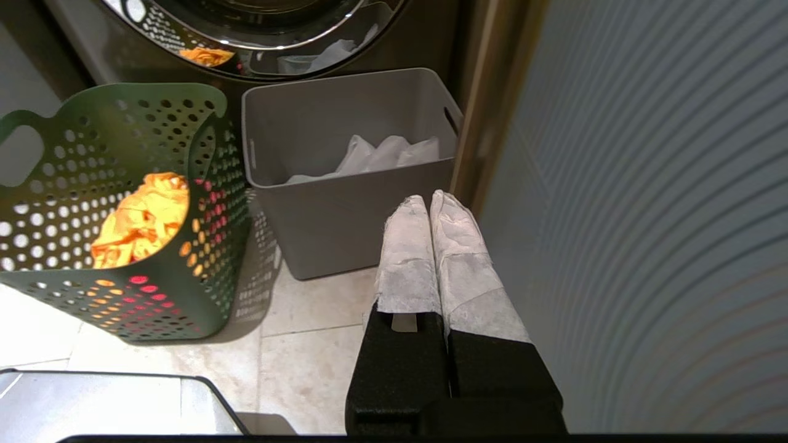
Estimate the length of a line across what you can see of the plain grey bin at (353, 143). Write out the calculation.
True span ≈ 37.4 cm
Endpoints: (345, 76), (369, 266)
Span in the image = √((369 − 345)² + (266 − 76)²) = 192 px
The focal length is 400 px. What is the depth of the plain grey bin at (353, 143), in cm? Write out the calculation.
Distance = focal length × true span / span in the image = 400 × 37.4 / 192 = 77.9 cm
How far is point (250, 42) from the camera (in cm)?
67.5
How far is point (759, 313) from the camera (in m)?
0.20
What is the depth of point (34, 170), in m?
0.59
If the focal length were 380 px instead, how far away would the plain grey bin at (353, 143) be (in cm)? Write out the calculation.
Distance = focal length × true span / span in the image = 380 × 37.4 / 192 = 74.0 cm
